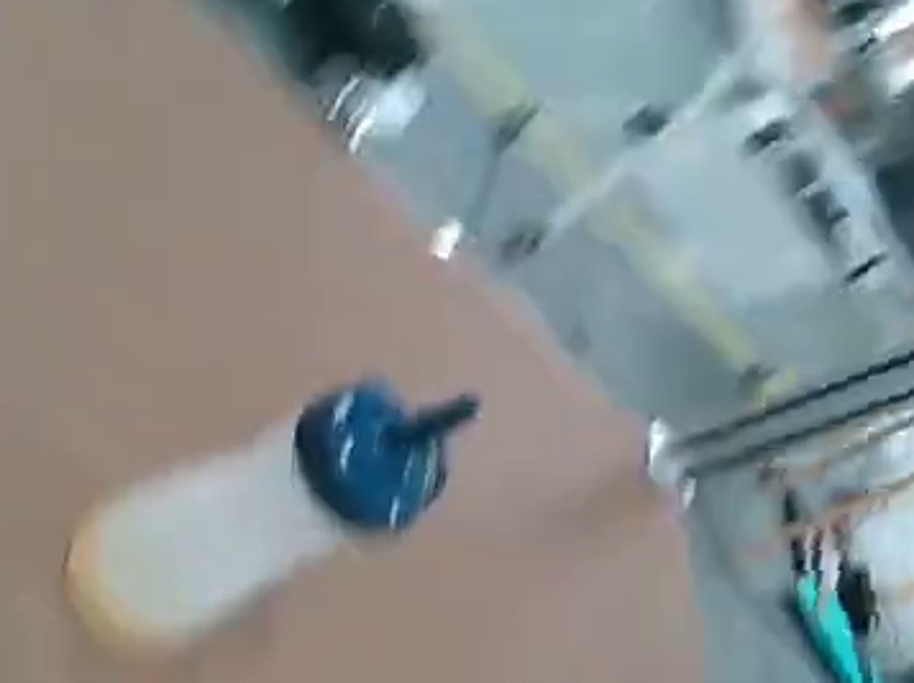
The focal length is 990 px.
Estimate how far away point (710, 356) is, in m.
3.40
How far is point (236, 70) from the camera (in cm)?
63.4
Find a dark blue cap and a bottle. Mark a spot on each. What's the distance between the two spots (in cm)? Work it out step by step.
Dark blue cap: at (369, 454), depth ≈ 33.7 cm
Bottle: at (193, 543), depth ≈ 38.5 cm
Difference across the image ≈ 7.9 cm
Depth difference = 38.5 - 33.7 = 4.8 cm
Total distance = √(difference across the image² + depth difference²) = √(7.9² + 4.8²) = 9.2 cm
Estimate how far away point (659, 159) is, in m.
2.42
